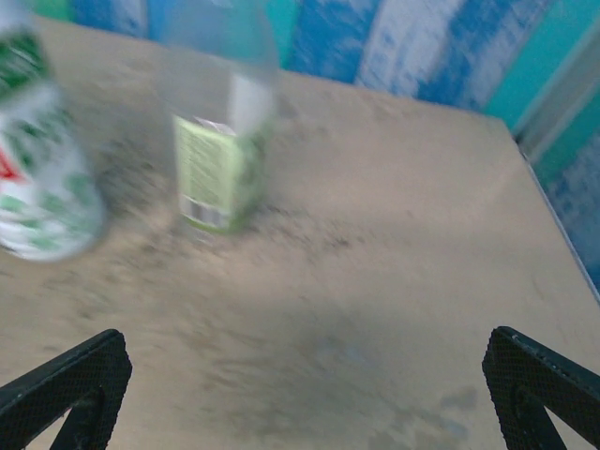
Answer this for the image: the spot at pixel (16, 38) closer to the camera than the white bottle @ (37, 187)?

Yep

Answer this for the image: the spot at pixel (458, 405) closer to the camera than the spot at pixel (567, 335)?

Yep

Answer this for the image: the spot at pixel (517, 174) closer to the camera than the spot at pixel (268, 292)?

Nope

